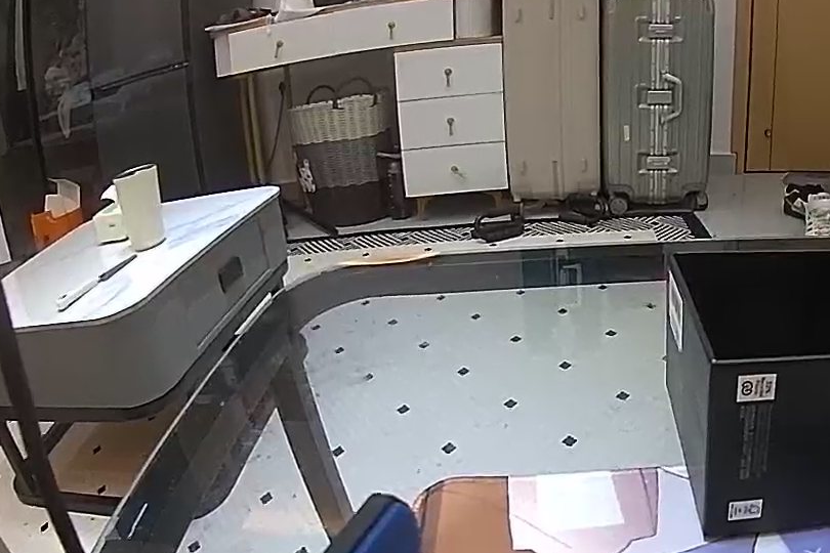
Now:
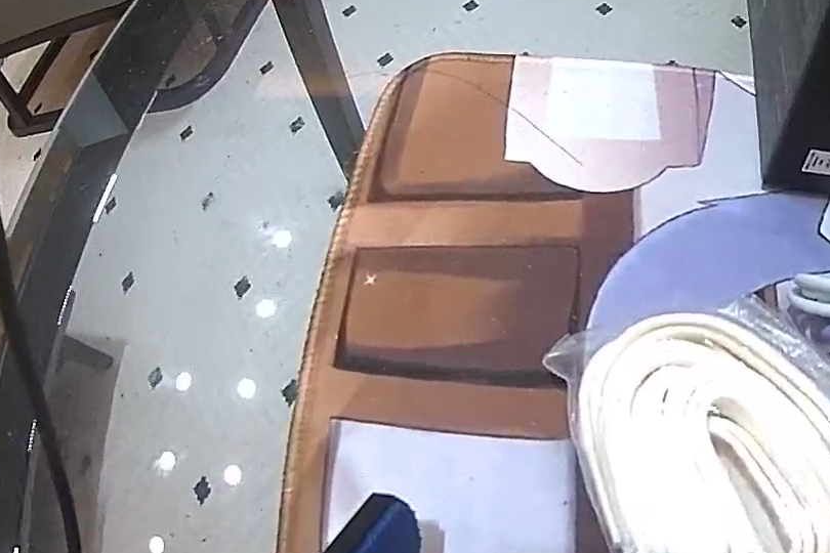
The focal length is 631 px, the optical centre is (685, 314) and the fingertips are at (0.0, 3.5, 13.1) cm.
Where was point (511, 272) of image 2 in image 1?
out of view
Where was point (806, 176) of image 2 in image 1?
[733, 523]
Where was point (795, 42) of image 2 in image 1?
[699, 431]
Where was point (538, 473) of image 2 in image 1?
out of view
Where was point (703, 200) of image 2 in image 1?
out of view
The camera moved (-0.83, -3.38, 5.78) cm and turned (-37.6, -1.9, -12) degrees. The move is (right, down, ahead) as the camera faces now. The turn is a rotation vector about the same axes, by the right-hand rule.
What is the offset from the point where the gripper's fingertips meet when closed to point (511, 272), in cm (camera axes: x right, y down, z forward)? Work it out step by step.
Same point in image 1: out of view, so can't triangulate
Depth ~ 15.1 cm
Right of the camera = (x - centre x) * depth / focal length = (511 - 685) * 15.1 / 631 = -4.2 cm
Down from the camera = (y - centre y) * depth / focal length = (272 - 314) * 15.1 / 631 = -1.0 cm
From the fingertips = (right, down, depth) - fingertips = (-4.2, -1.0, 15.1) - (0.0, 3.5, 13.1) = (-4.2, -4.5, 2.0) cm
Between the fingers? no
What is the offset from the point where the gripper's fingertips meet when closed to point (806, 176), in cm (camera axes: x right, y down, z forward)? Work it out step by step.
Same point in image 1: (733, 523)
Lens distortion: too large to triangulate
Depth ~ 17.0 cm
Right of the camera ~ 3.4 cm
Down from the camera ~ -3.8 cm
From the fingertips = (right, down, depth) - fingertips = (3.4, -3.8, 17.0) - (0.0, 3.5, 13.1) = (3.4, -7.3, 3.9) cm
Between the fingers? no
